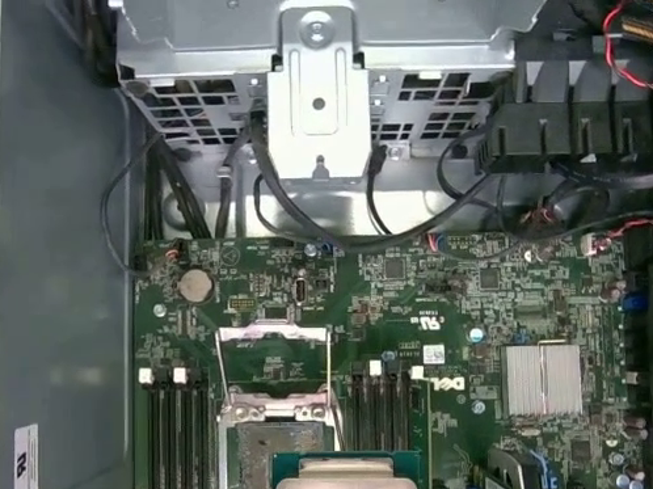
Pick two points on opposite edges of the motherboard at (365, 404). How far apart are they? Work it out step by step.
True size ≈ 30.8 cm
Edges: (134, 401), (638, 409)
Size in the image = √((638 − 134)² + (409 − 401)²) = 504 px
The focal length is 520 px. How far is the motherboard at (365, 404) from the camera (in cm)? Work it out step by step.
Distance from the camera = focal length × true size ÷ size in the image = 520 × 30.8 ÷ 504 = 31.8 cm
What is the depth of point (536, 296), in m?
0.32
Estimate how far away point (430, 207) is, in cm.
33.8
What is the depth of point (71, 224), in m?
0.25
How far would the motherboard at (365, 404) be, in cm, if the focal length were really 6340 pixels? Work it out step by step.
Distance from the camera = focal length × true size ÷ size in the image = 6340 × 30.8 ÷ 504 = 387.4 cm
